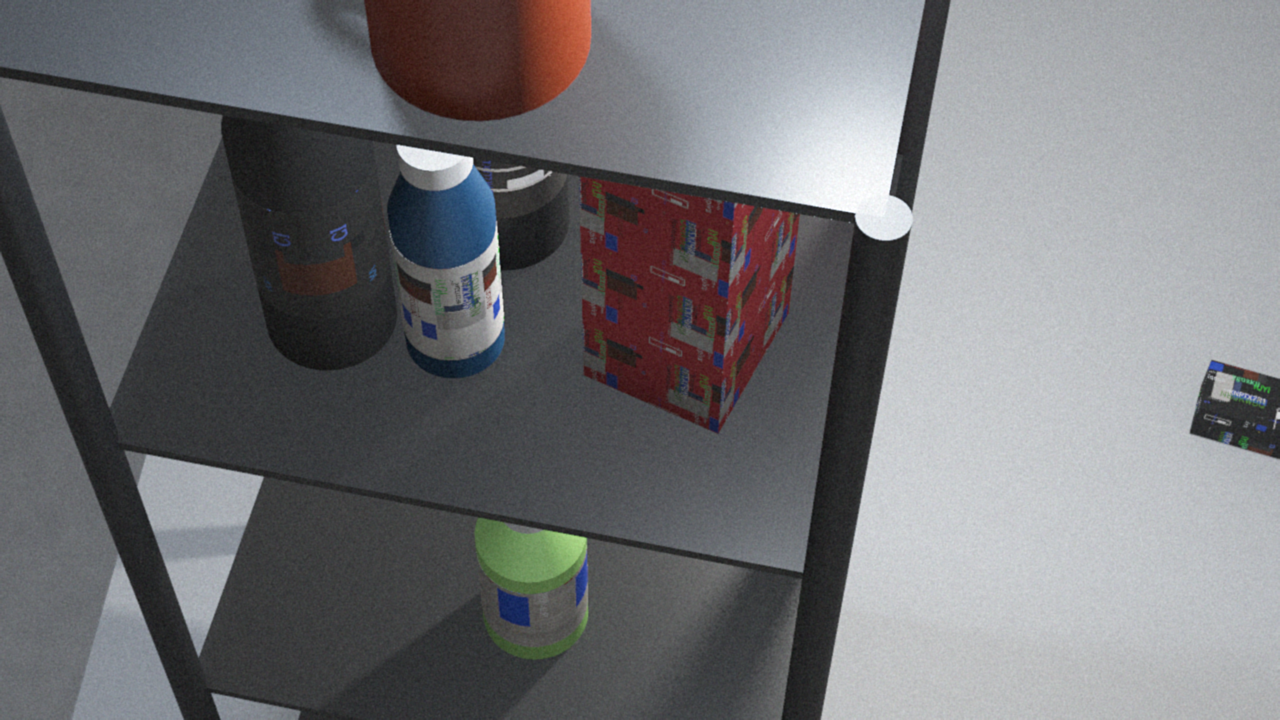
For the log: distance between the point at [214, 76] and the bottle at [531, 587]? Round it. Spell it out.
Forty-three centimetres
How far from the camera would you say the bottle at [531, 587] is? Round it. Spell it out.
One hundred eleven centimetres
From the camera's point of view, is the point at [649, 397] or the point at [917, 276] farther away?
The point at [917, 276]
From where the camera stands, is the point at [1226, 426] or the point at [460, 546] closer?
The point at [460, 546]
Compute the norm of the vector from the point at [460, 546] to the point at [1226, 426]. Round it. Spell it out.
Sixty-one centimetres
